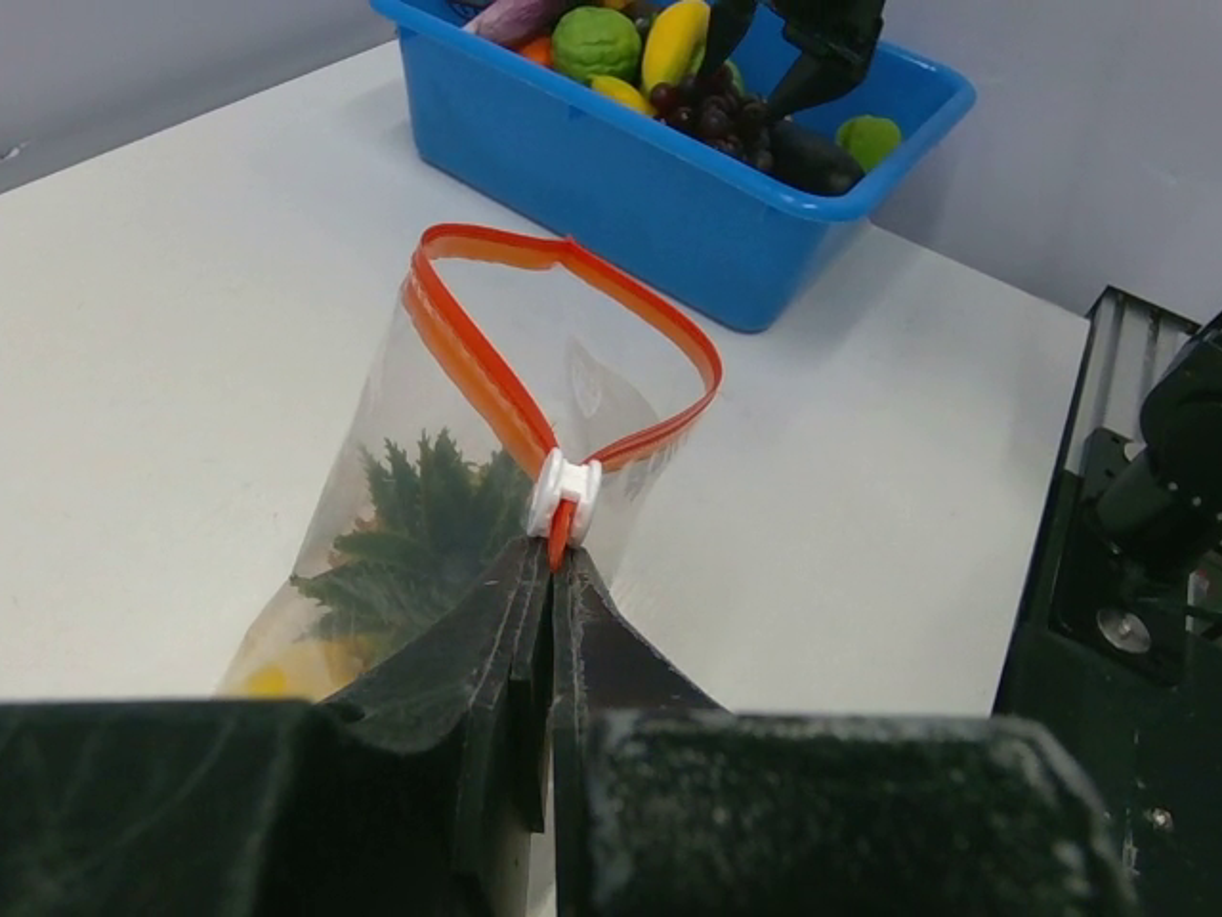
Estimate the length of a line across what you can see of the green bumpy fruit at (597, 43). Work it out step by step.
Physical size ~ 6.9 cm
Edges: (552, 43), (640, 43)
Size in the image = 640 - 552 = 88 px
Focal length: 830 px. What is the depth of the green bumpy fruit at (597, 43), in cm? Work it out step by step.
Distance = focal length * physical size / size in the image = 830 * 6.9 / 88 = 65.1 cm
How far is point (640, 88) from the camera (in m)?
0.654
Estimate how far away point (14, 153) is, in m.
0.600
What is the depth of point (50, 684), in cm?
35.1
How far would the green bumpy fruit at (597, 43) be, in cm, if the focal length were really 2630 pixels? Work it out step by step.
Distance = focal length * physical size / size in the image = 2630 * 6.9 / 88 = 206.2 cm
